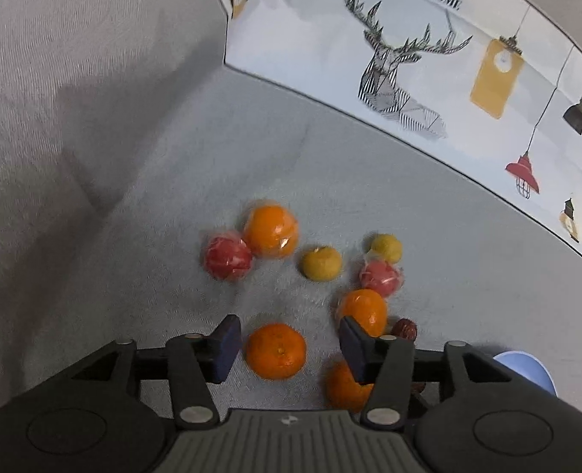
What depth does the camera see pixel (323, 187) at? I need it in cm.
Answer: ~27.6 cm
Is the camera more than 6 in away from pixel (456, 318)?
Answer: yes
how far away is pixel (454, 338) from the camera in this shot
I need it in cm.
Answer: ~24.9 cm
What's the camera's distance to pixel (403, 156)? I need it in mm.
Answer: ~325 mm
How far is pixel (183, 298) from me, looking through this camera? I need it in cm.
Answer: ~20.7 cm
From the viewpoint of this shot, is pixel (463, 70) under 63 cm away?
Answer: yes
